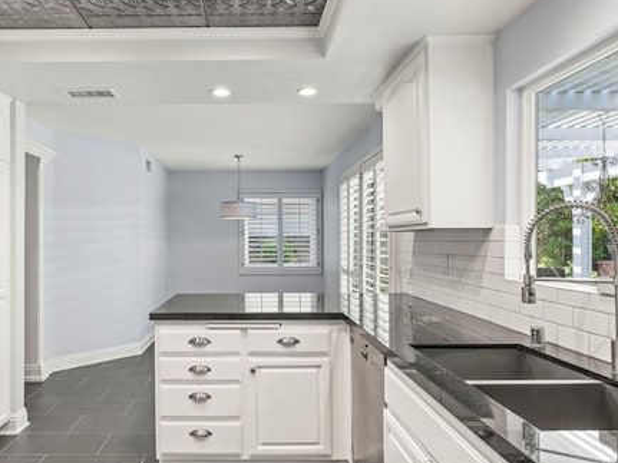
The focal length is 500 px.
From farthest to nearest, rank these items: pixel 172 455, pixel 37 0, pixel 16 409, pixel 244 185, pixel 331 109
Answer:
pixel 244 185 → pixel 331 109 → pixel 16 409 → pixel 172 455 → pixel 37 0

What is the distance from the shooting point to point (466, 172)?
2.56 meters

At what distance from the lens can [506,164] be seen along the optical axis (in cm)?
246

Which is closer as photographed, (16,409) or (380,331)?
(380,331)

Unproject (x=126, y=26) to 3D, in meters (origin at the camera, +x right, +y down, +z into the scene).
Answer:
(-0.96, -1.07, 2.57)

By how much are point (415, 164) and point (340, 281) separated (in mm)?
4520

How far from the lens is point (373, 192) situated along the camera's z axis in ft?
16.6

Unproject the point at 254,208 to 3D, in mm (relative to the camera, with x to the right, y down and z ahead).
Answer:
(-764, -311, 6842)

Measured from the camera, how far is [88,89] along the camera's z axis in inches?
119

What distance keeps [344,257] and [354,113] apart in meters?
2.47

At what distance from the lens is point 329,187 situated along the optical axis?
7.86 metres

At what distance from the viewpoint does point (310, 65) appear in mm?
2785

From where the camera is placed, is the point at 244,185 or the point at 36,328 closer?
the point at 36,328

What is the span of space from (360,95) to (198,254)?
17.6 ft

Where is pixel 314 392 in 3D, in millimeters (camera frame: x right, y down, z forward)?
(26, 918, 2841)

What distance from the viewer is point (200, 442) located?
2.78 metres

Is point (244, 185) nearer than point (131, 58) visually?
No

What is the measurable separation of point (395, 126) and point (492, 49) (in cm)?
64

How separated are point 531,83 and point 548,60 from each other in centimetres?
22

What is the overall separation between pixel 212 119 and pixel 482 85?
292 cm

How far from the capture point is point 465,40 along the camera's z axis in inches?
101

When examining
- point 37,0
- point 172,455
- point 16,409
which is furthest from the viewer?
point 16,409

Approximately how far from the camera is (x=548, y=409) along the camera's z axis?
158 cm
